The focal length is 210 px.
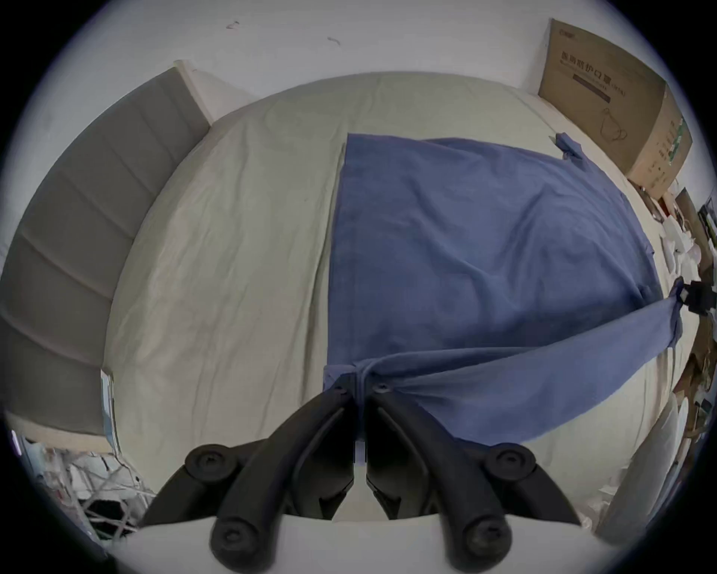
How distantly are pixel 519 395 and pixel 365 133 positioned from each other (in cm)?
36.6

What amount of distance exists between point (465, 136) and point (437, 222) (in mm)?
228

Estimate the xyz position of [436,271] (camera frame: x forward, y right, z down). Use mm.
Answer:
(175, 67, -14)

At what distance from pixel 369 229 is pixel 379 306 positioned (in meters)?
0.080

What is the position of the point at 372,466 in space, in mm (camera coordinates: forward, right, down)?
(79, 7, 86)

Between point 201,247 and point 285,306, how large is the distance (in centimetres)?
17.9

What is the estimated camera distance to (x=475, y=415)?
0.410ft

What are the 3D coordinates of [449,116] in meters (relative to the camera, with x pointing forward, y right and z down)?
(0.300, 0.177, -0.333)

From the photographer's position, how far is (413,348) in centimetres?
15.3

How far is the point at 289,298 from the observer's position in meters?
0.194

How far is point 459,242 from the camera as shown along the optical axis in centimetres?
18.3

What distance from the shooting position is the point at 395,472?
0.061 metres

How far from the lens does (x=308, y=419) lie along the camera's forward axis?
2.65 inches

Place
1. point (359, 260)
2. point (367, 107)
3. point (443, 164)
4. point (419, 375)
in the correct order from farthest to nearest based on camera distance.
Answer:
1. point (367, 107)
2. point (443, 164)
3. point (359, 260)
4. point (419, 375)

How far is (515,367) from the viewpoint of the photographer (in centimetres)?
12.9

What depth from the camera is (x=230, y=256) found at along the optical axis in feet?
0.746

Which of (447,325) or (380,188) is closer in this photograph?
(447,325)

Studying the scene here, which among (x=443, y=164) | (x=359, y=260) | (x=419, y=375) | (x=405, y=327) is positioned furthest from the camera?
(x=443, y=164)

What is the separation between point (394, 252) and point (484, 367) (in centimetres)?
12.3

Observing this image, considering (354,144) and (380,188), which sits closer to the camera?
(380,188)

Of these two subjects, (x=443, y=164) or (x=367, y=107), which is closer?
(x=443, y=164)

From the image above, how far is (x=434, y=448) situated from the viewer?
1.96 inches

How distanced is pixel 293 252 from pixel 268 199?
10.6 cm
